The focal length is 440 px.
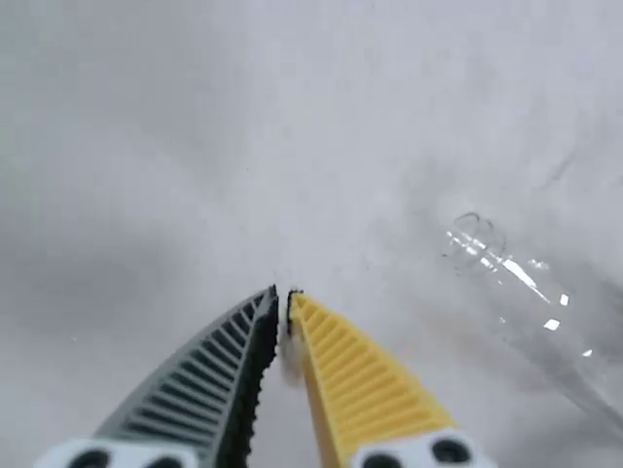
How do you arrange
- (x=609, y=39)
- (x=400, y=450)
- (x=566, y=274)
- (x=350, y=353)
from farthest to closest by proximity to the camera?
(x=566, y=274) > (x=609, y=39) > (x=350, y=353) > (x=400, y=450)

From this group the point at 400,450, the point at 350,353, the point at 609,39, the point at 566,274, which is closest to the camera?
the point at 400,450

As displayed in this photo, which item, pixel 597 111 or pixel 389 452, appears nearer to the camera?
pixel 389 452

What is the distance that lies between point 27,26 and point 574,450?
0.929 ft

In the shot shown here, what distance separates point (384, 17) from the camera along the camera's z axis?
0.138 meters

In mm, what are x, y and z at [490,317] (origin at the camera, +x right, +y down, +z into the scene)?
(73, 33, 181)

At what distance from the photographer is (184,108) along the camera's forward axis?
14.7 centimetres

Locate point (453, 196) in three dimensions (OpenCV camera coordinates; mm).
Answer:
(51, -14, 161)

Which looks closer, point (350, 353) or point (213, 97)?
point (350, 353)

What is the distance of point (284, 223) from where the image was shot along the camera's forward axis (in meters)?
0.163

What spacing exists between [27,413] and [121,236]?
0.330 feet

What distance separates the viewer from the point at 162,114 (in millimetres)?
148

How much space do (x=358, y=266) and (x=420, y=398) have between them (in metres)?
0.082

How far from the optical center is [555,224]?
166 millimetres

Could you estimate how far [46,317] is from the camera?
6.93 inches

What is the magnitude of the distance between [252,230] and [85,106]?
2.72 inches

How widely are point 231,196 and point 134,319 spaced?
0.066 meters

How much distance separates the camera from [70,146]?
151 mm

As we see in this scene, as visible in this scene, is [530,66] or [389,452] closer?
[389,452]

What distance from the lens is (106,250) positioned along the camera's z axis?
0.166 m

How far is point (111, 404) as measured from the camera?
193 millimetres

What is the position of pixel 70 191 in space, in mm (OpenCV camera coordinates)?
(-86, -16, 157)

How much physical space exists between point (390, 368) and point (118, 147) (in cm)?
11.6
